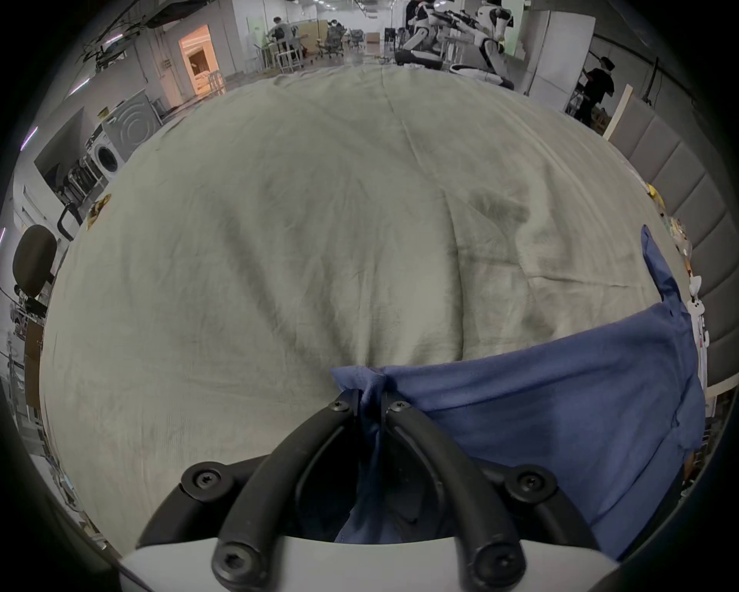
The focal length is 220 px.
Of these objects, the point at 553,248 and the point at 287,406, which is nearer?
the point at 287,406

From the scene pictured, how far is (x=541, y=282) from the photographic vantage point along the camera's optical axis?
0.364ft

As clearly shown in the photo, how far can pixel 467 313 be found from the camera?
0.103 meters

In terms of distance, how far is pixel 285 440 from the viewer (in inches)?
2.41

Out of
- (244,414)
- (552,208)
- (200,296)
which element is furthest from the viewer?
(552,208)

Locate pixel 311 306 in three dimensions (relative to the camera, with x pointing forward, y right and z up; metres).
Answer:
(0.105, -0.029, -0.005)

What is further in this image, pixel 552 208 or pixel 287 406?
pixel 552 208

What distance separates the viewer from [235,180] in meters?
0.151

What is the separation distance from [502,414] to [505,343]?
1.39 inches

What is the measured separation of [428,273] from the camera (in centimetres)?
11.2

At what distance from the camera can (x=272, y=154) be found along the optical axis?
16.5cm

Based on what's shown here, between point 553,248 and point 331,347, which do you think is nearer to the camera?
point 331,347

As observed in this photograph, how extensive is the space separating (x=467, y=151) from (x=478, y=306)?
16.3 cm

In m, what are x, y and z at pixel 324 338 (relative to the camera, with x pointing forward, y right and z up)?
(0.099, -0.021, -0.019)

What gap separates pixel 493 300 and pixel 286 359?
10.9 centimetres

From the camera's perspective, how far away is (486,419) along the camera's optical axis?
0.083 m

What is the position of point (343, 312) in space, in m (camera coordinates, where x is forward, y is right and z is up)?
(0.104, -0.013, -0.007)

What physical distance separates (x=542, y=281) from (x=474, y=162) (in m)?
0.121

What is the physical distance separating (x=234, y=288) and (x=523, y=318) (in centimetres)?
16.2

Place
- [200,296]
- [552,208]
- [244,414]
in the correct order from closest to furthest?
[244,414] < [200,296] < [552,208]

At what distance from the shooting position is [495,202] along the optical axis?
13.8 cm

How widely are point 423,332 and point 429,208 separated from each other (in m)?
0.081

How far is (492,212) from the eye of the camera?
13.3 centimetres
